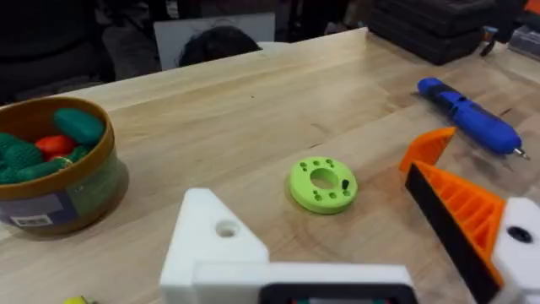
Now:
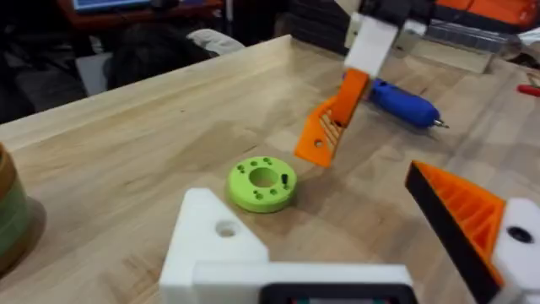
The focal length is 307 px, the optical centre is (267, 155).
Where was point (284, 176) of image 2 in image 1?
[345, 181]
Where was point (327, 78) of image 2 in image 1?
[401, 82]
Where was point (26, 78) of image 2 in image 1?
[107, 33]
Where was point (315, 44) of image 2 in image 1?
[393, 42]
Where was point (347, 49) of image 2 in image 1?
[427, 53]
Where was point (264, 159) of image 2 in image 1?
[327, 160]
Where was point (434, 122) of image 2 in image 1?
[514, 151]
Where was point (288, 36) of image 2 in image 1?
[365, 29]
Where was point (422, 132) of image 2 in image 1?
[497, 158]
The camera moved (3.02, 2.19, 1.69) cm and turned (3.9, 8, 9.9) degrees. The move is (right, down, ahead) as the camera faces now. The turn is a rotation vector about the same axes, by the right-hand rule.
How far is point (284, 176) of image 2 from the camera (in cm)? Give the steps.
Same point in image 1: (345, 181)
Lens distortion: small
Without the rotation = (345, 181) rotated by (-3.9, -8, -9.9) degrees = (306, 191)
Shift in x = 306 - 284 = 22 px
Pixels from centre = 306 - 267 = 39 px
Depth = (focal length * move right - pixels from centre * move ahead) / shift = (307 * 3.02 - 39 * 1.69) / 22 = (927.14 - 65.91) / 22 = 861.23 / 22 = 39.1 cm
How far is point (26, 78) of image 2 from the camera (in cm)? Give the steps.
Same point in image 1: (107, 33)
Lens distortion: small
Without the rotation = (107, 33) rotated by (-3.9, -8, -9.9) degrees = (34, 81)
Shift in x = 34 - 26 = 8 px, too small to triangulate
Depth: about 241.1 cm
